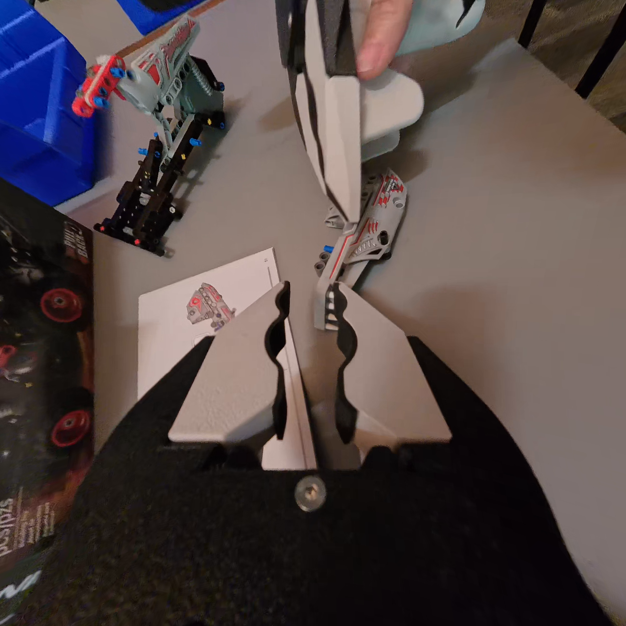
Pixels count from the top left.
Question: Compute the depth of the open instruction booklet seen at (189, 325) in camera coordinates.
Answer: 209 mm

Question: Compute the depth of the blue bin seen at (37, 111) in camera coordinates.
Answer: 365 mm

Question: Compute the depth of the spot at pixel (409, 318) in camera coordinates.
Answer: 171 mm

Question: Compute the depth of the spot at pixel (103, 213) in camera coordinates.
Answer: 280 mm

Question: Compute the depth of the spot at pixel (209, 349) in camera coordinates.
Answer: 90 mm

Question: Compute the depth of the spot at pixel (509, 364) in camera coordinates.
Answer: 150 mm

